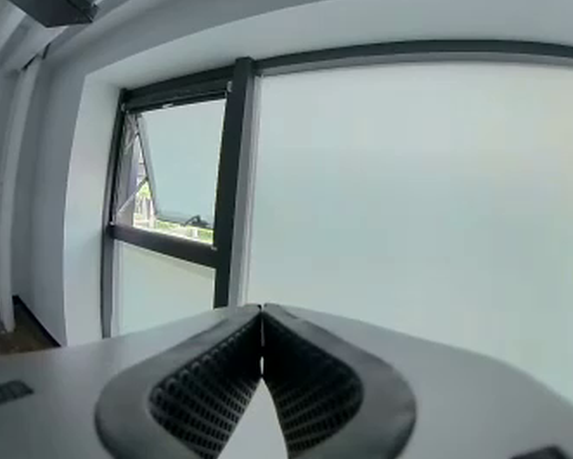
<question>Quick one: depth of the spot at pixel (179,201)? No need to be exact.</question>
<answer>The spot at pixel (179,201) is at a depth of 1483 mm.</answer>
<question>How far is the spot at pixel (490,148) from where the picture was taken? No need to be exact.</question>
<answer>The spot at pixel (490,148) is at a depth of 766 mm.</answer>
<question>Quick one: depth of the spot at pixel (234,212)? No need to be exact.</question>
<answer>From the viewpoint of this photo, the spot at pixel (234,212) is 1031 mm away.</answer>
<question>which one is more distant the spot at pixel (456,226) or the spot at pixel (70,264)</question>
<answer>Comparing the spot at pixel (456,226) with the spot at pixel (70,264), the object at greater depth is the spot at pixel (70,264).</answer>
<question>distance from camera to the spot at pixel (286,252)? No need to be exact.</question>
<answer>The depth of the spot at pixel (286,252) is 1074 mm.</answer>
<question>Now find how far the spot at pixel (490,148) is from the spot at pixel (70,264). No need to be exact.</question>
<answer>The segment joining the spot at pixel (70,264) and the spot at pixel (490,148) has a length of 2030 mm.</answer>
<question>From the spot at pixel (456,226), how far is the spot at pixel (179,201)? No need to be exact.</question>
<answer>From the spot at pixel (456,226) to the spot at pixel (179,201) it is 1392 mm.</answer>
